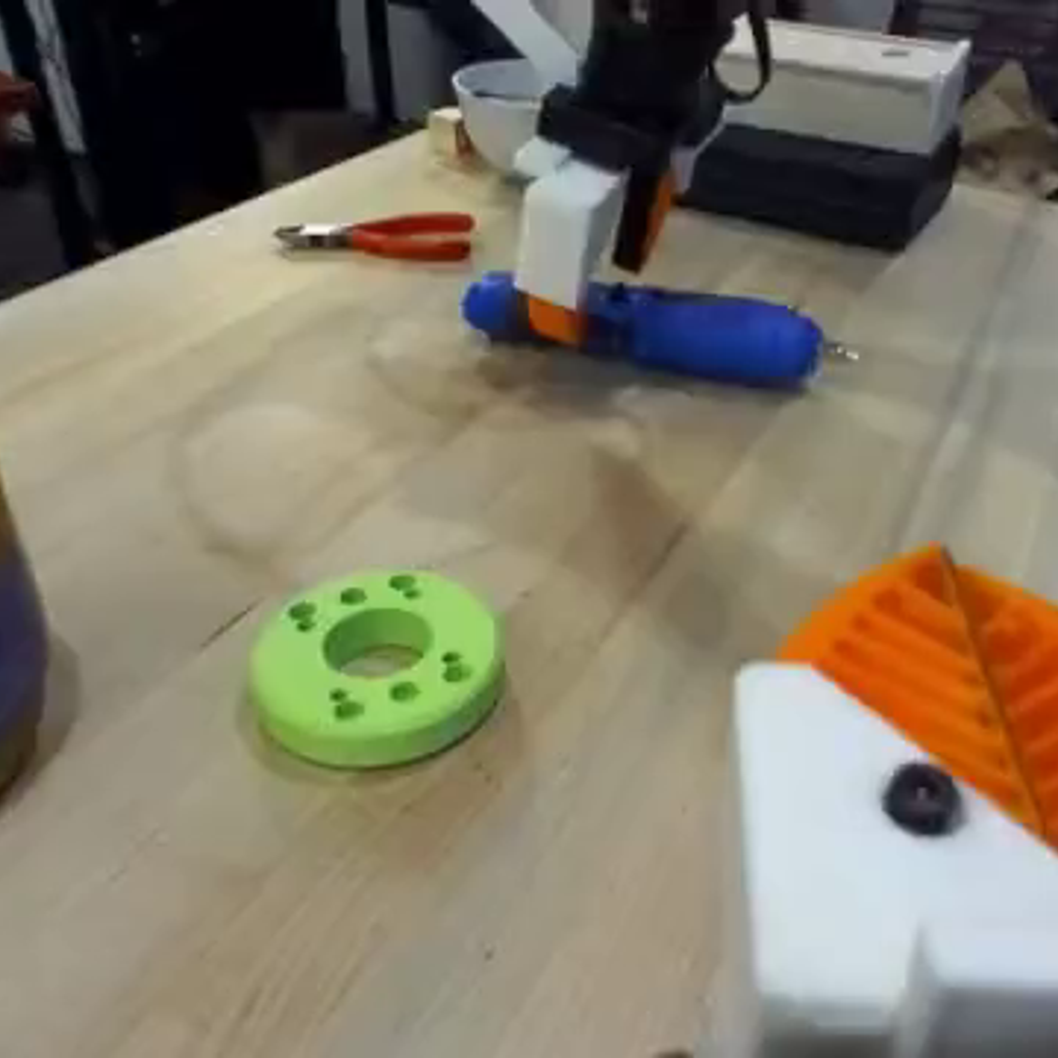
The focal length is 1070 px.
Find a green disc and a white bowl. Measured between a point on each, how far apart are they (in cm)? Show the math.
Green disc: pixel (357, 721), depth ≈ 35.6 cm
White bowl: pixel (495, 121), depth ≈ 80.8 cm
Gap across the image ≈ 37.8 cm
Depth gap = 80.8 − 35.6 = 45.2 cm
Total distance = √(gap across the image² + depth gap²) = √(37.8² + 45.2²) = 58.9 cm
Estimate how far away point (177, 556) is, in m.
0.453
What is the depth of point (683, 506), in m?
0.504
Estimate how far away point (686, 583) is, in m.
0.458
